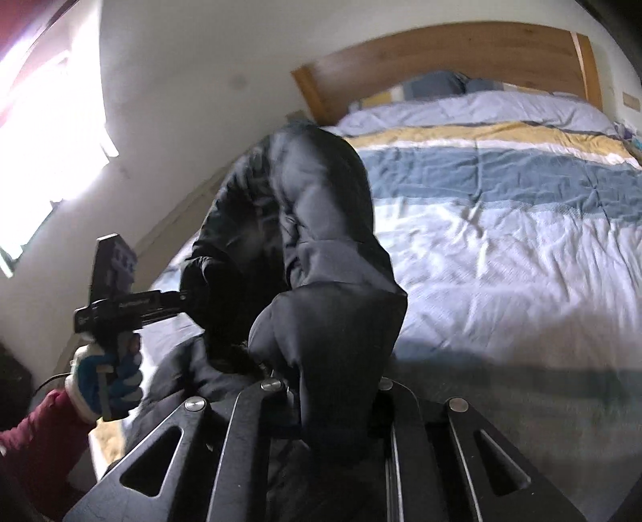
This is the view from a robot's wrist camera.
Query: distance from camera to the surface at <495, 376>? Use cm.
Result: 20.4 centimeters
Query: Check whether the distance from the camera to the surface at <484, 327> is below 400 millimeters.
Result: yes
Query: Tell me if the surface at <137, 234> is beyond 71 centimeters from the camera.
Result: yes
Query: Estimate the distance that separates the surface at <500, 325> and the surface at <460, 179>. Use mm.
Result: 391 millimeters
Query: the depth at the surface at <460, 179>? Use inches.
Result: 19.2 inches
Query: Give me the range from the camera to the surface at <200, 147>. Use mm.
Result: 1274 millimeters
